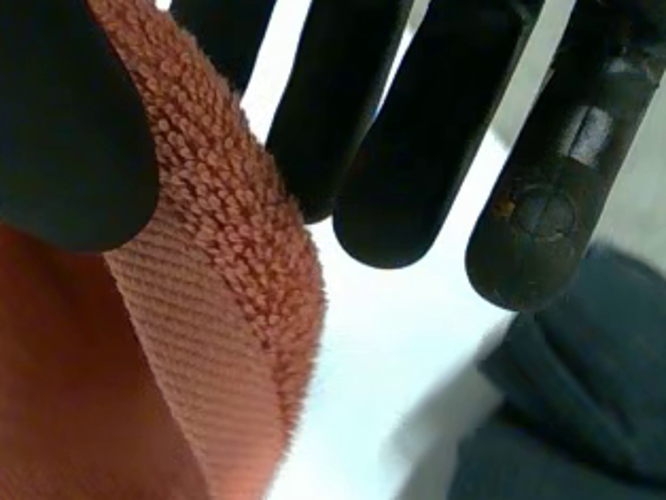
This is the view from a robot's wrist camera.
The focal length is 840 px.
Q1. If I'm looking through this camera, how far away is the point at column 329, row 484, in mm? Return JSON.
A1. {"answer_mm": 335}

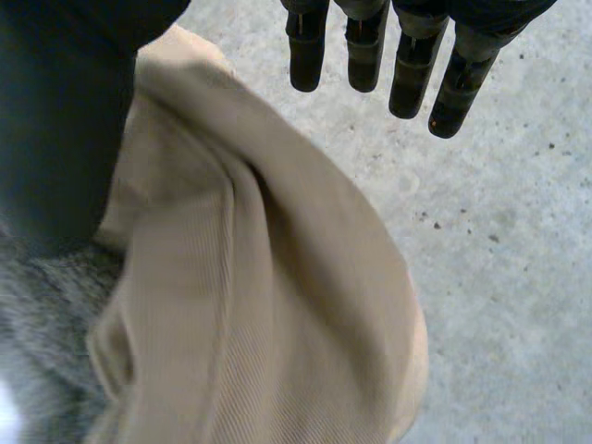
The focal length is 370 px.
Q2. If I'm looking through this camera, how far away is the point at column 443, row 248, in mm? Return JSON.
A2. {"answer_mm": 503}

